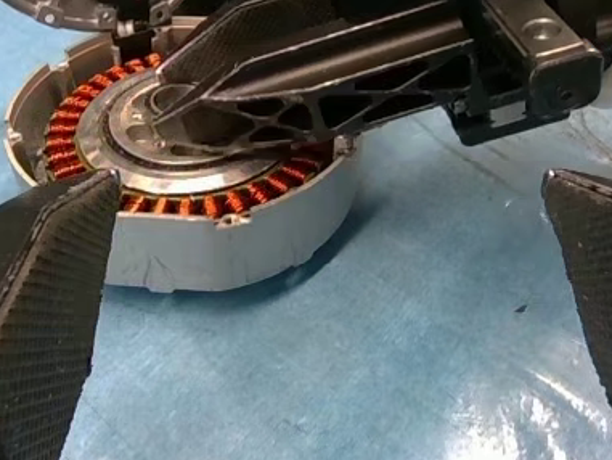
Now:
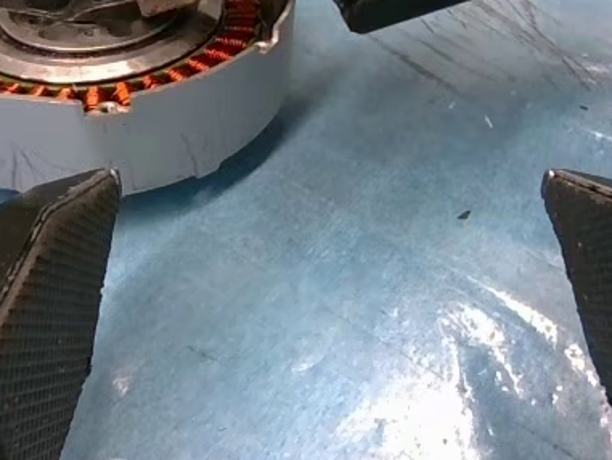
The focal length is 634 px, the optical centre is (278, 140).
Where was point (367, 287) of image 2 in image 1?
[436, 373]
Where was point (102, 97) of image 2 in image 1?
[219, 208]
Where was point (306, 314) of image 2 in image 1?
[384, 396]
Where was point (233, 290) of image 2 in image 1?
[321, 371]
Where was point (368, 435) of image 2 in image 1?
out of view
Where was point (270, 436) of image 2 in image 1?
out of view
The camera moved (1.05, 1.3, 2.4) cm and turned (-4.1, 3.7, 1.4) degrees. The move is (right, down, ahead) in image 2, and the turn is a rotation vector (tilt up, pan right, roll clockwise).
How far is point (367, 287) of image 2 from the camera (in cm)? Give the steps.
Same point in image 1: (436, 373)
Lens distortion: small
Corrected for the turn = (436, 373) rotated by (4.1, -3.7, -1.4) degrees = (395, 317)
Disparity in y = 317 − 287 = 30 px
Pixels from centre = 317 − 140 = 177 px
Depth = (focal length × move down − pixels from centre × move ahead) / disparity = (634 × 1.3 − 177 × 2.4) / 30 = (824.2 − 424.8) / 30 = 399.4 / 30 = 13.3 cm
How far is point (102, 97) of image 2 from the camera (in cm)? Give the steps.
Same point in image 1: (219, 208)
Lens distortion: small
Corrected for the turn = (219, 208) rotated by (4.1, -3.7, -1.4) degrees = (179, 165)
Disparity in x = 179 − 102 = 77 px
Pixels from centre = 179 − 278 = -99 px
Depth = (focal length × move right − pixels from centre × move ahead) / disparity = (634 × 1.05 − (-99) × 2.4) / 77 = (665.7 − (-237.6)) / 77 = 903.3 / 77 = 11.7 cm
